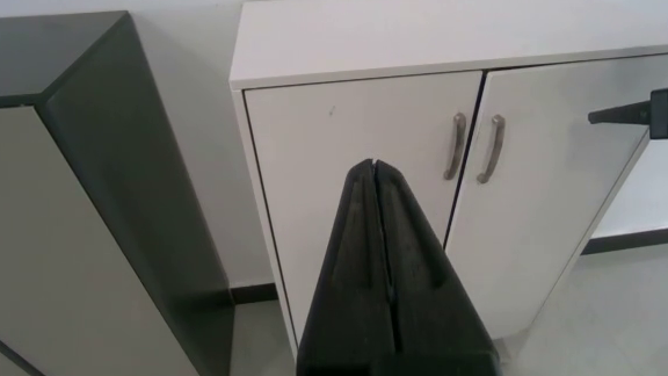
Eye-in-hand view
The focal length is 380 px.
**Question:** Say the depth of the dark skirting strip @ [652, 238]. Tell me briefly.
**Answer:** Around 123.3 centimeters.

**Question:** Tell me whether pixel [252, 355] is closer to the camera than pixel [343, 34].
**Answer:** no

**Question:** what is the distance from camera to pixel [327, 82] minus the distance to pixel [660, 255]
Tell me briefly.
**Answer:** Something like -75.9 centimeters.

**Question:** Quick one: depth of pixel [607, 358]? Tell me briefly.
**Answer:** Depth: 98.2 centimeters.

